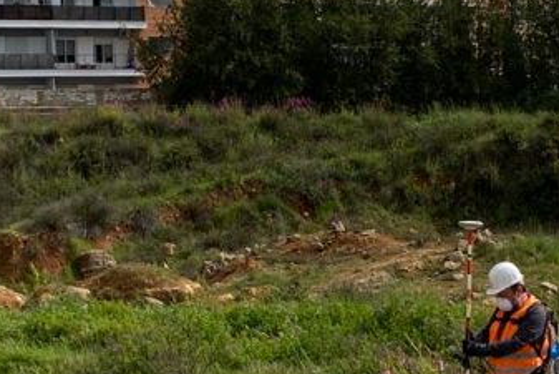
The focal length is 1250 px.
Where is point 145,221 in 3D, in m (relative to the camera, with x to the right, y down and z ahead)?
(-2.71, 0.70, 25.05)

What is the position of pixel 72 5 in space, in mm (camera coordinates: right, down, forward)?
(-10014, -8714, 60478)

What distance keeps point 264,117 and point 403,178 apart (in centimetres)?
513

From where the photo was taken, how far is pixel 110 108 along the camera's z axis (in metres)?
31.3

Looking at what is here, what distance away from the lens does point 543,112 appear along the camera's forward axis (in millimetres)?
29875

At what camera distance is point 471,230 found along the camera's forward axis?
854 centimetres

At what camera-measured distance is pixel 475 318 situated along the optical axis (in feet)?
43.1

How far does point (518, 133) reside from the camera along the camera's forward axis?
27.3 meters

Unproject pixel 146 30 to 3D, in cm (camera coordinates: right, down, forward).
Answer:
(-660, -773, 6224)

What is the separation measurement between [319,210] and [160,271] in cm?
632

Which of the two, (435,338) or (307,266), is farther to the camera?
(307,266)

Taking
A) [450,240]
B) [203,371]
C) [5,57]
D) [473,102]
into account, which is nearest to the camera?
[203,371]

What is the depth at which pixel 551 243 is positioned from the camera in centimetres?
2098

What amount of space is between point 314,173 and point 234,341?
13.0 m

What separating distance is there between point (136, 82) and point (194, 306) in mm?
42479

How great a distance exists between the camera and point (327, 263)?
22.1 metres

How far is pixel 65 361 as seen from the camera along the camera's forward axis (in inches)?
530

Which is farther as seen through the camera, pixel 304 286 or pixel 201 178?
pixel 201 178

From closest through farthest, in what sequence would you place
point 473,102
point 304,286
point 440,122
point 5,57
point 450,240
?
point 304,286 → point 450,240 → point 440,122 → point 473,102 → point 5,57

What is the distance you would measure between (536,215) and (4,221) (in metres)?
10.9

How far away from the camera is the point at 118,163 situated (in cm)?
2886

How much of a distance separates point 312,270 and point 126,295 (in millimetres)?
3462
